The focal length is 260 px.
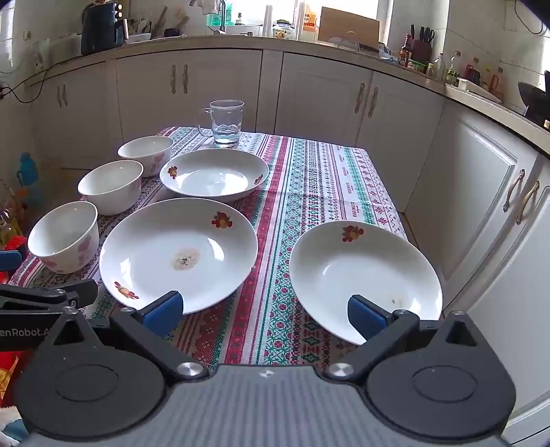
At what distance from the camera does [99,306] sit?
228mm

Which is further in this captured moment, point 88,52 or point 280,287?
point 88,52

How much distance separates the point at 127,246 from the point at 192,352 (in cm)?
15.7

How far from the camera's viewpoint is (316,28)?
1072 millimetres

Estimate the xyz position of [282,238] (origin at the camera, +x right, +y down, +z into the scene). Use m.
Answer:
(0.019, 0.002, 0.337)

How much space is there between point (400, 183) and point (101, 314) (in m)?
1.302

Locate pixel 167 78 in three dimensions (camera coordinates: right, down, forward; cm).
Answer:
(-46.2, -73.1, 95.8)

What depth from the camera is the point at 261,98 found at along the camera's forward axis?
99.9 cm

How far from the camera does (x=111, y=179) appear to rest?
0.370 m

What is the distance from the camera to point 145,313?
0.092m

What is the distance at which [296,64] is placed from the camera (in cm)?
88.0

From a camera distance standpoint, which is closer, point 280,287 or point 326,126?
point 280,287

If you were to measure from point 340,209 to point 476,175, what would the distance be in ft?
2.232

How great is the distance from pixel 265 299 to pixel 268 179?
257 mm

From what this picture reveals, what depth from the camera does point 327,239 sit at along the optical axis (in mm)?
312

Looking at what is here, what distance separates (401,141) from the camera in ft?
3.318

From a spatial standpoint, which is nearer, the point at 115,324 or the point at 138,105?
the point at 115,324

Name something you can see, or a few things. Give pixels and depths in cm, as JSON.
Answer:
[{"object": "smaller white floral plate", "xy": [363, 275], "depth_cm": 29.4}]
